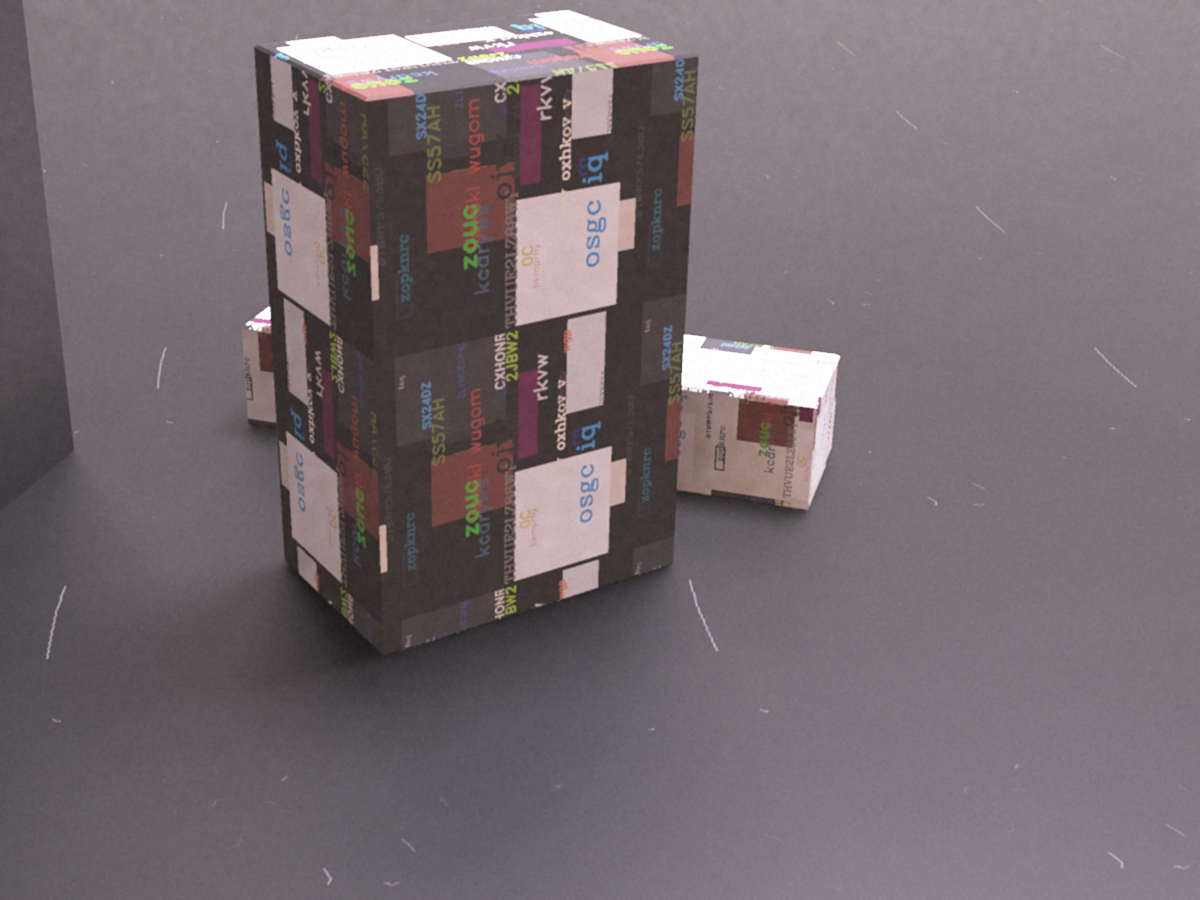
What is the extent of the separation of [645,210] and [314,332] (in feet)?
0.322

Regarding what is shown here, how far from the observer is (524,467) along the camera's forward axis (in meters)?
0.498

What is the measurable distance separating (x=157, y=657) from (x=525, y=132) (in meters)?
0.180

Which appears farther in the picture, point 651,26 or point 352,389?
point 651,26

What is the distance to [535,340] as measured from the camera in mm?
483

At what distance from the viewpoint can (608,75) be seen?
463mm

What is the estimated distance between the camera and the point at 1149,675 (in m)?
0.497

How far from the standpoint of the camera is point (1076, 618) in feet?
1.720

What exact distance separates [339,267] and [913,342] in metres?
0.328

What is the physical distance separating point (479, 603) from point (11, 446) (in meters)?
0.175

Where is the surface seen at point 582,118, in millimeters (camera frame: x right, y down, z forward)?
(-5, -88, 464)

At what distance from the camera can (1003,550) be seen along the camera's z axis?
0.562 meters

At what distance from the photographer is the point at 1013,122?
1.045 meters

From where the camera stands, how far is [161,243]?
80.8cm

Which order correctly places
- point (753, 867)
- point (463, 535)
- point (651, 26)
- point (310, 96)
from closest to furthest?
point (753, 867), point (310, 96), point (463, 535), point (651, 26)

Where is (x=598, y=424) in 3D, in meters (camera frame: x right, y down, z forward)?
(0.000, -0.007, 0.507)

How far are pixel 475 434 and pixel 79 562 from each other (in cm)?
14.3

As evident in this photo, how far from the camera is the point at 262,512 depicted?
57.2cm

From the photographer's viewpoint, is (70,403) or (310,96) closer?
(310,96)

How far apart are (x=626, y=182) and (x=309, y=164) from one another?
0.086 m

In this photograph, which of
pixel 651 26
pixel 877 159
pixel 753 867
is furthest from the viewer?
pixel 651 26

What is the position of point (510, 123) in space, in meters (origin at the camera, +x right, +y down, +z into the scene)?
(-0.023, -0.084, 0.452)
